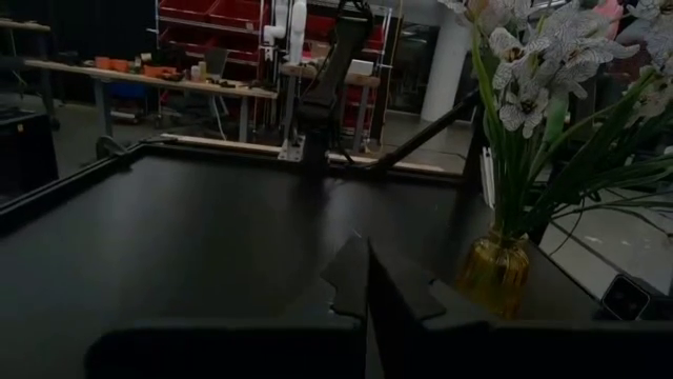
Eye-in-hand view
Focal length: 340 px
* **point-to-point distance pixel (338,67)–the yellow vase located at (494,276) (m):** 0.59
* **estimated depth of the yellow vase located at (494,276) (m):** 0.31
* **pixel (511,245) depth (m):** 0.31
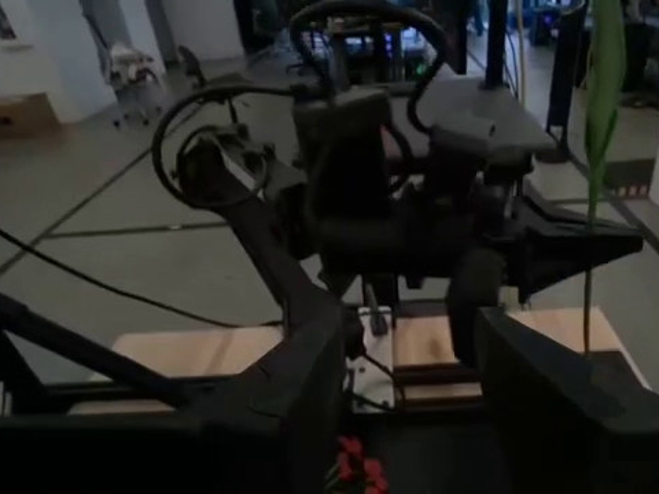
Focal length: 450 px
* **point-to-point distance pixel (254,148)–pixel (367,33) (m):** 3.40
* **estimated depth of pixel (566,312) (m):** 0.64
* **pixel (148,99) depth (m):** 4.96
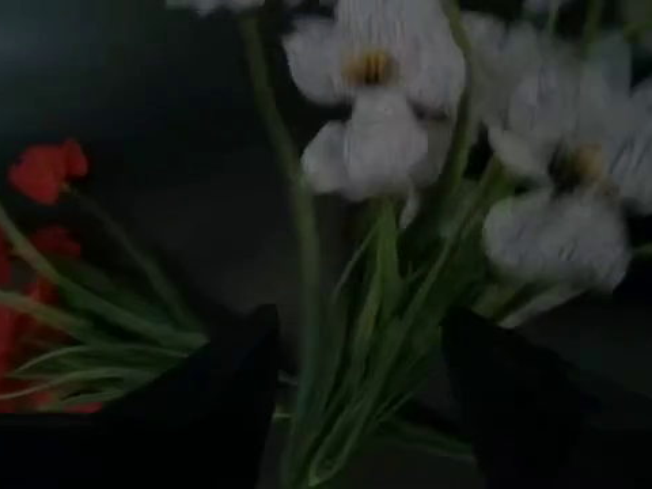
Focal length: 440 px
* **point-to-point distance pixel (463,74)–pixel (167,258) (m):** 0.14
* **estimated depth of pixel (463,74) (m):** 0.10
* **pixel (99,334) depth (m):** 0.19
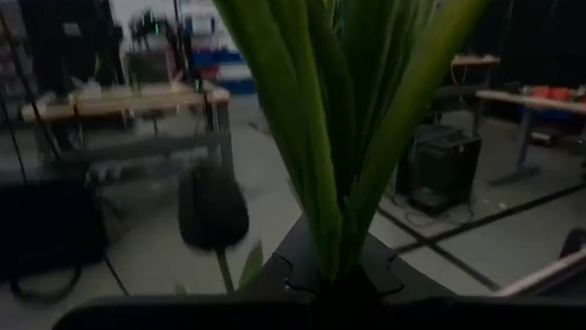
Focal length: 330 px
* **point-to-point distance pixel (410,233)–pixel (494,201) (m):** 0.99
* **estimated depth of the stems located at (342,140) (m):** 0.08
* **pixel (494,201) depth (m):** 2.72
